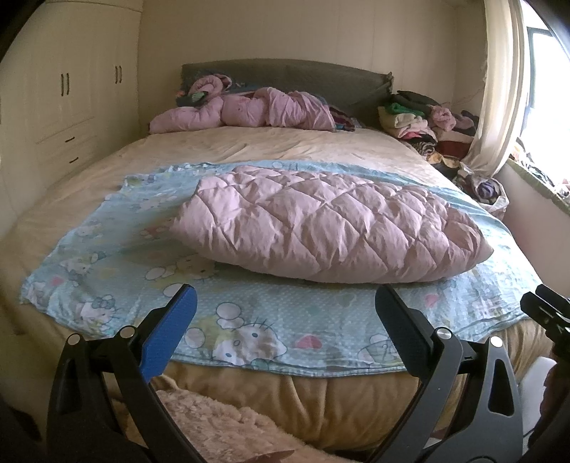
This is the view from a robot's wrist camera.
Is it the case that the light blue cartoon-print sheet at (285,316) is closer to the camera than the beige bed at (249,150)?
Yes
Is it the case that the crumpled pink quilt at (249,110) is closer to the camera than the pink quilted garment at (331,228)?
No
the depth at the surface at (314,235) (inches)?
11.3 in
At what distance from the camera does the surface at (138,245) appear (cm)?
35.9 cm
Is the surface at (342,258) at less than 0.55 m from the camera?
Yes
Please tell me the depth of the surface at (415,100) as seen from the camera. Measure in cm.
145.2 cm
